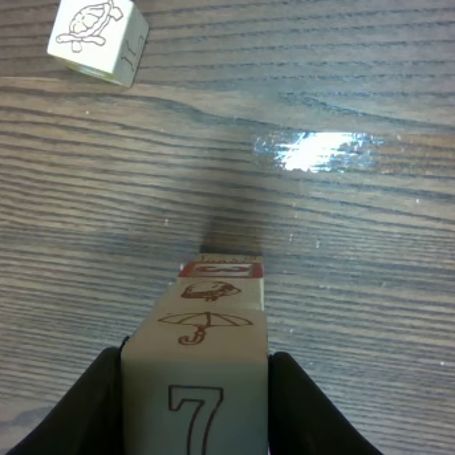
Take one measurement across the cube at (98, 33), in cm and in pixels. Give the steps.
True span ~ 3.7 cm
Endpoints: (55, 21), (142, 47)
Span in the image = sqrt((142 - 55)**2 + (47 - 21)**2) = 91 px
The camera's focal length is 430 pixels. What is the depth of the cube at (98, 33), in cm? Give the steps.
Distance = focal length * true span / span in the image = 430 * 3.7 / 91 = 17.5 cm
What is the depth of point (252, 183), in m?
0.203
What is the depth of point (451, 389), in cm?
20.0
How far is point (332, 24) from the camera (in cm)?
19.5
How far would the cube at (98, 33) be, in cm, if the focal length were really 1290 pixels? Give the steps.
Distance = focal length * true span / span in the image = 1290 * 3.7 / 91 = 52.5 cm
